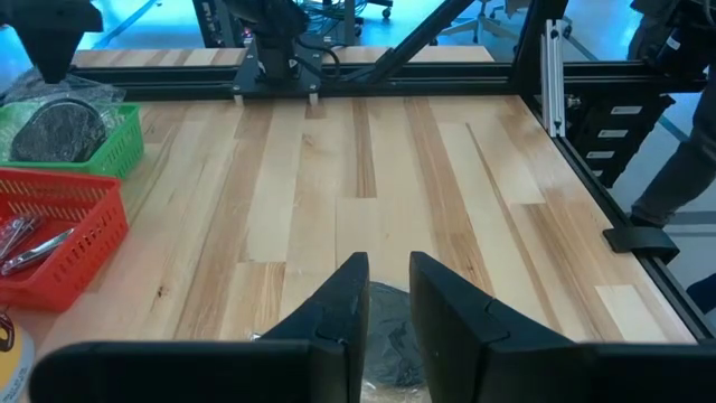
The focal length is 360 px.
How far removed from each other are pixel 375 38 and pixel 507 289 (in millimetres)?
2728

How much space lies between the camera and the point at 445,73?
1.819 ft

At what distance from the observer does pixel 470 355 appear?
0.06 metres

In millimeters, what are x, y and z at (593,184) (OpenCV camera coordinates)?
(256, -23, 395)

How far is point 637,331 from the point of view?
0.28 m

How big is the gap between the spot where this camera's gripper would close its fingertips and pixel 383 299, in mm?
192

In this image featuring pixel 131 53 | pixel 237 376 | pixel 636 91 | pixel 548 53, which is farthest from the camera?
pixel 131 53

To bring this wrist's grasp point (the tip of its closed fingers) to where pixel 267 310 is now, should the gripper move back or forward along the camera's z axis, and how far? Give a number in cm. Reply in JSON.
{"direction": "forward", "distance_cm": 17.9}

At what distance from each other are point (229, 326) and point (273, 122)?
0.29 m

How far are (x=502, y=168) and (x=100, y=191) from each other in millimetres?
410

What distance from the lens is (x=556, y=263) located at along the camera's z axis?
32.0 cm

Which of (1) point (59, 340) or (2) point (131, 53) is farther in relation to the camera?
(2) point (131, 53)

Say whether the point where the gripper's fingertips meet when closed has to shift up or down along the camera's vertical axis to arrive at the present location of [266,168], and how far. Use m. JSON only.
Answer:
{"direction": "up", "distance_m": 0.061}

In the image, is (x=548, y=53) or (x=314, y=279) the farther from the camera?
(x=548, y=53)

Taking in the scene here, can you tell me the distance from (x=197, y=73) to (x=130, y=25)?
10.340 feet

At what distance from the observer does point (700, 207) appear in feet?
4.79

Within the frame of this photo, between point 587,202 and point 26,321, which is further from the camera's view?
point 587,202

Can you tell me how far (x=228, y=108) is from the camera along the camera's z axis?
0.51m

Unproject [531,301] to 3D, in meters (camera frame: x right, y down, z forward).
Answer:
(0.140, 0.078, 0.294)

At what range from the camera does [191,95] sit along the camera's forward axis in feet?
1.73

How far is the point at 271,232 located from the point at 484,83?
0.38 metres

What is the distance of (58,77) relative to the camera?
13.52 inches

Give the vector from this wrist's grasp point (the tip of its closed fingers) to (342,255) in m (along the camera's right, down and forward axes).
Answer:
(-0.026, 0.026, 0.218)

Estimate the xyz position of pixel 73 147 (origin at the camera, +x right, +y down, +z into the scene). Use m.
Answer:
(-0.289, -0.058, 0.360)

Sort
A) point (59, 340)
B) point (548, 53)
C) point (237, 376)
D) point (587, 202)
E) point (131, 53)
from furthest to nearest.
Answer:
point (131, 53) > point (548, 53) > point (587, 202) > point (59, 340) > point (237, 376)

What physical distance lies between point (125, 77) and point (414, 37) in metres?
0.44

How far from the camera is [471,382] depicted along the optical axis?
0.06m
